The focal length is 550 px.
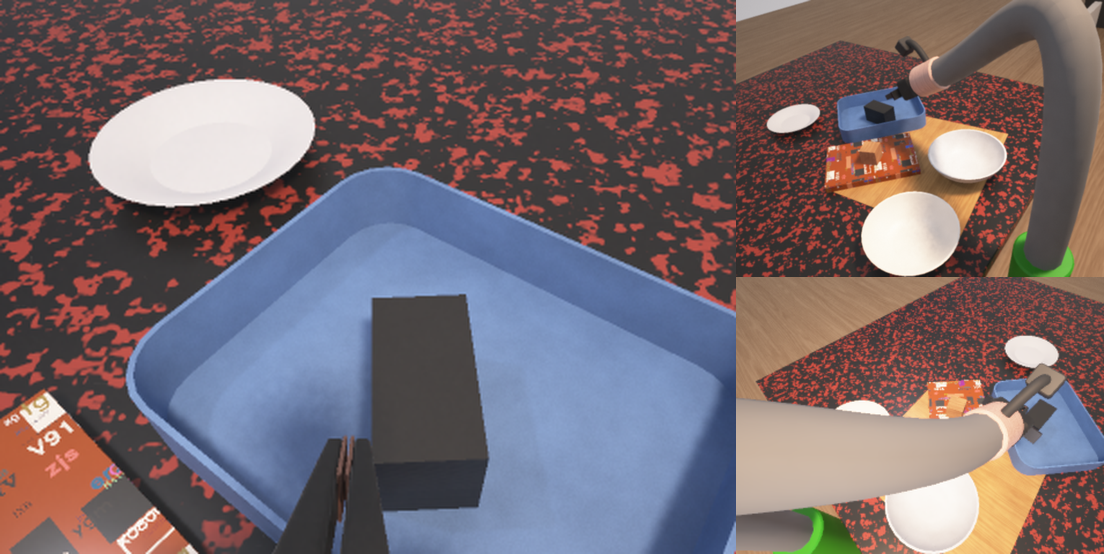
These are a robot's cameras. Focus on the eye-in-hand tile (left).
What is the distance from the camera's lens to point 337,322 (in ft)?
0.94

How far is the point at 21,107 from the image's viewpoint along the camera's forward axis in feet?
1.52

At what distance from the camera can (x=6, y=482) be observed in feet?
0.74

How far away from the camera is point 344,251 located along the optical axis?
0.32 meters

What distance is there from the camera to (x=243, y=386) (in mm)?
264

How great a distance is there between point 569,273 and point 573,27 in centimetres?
33.2

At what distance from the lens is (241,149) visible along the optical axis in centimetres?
39.9

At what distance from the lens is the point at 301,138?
14.99 inches

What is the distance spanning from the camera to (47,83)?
48.7 centimetres

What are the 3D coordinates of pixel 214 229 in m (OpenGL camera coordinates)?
(-0.092, 0.028, -0.348)

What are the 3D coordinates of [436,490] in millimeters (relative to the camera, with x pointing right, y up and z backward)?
(26, -80, -201)

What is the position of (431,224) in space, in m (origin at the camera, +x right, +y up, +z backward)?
(0.037, 0.030, -0.321)

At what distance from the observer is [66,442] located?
0.24 m
